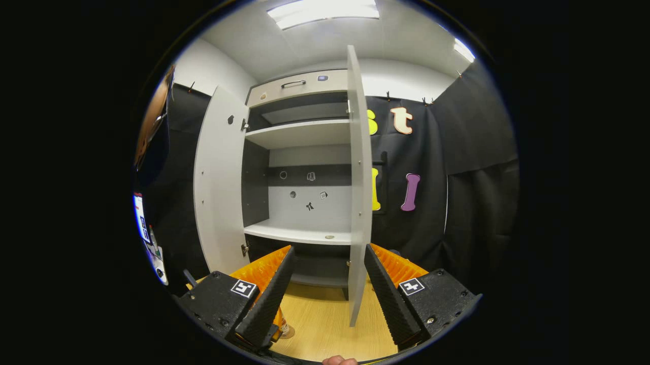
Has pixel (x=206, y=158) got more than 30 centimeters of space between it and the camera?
yes
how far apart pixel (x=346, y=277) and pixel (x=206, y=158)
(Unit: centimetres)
around 70.0 centimeters
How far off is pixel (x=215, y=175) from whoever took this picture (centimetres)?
around 41.0 centimeters
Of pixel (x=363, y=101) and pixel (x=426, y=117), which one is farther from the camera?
pixel (x=426, y=117)
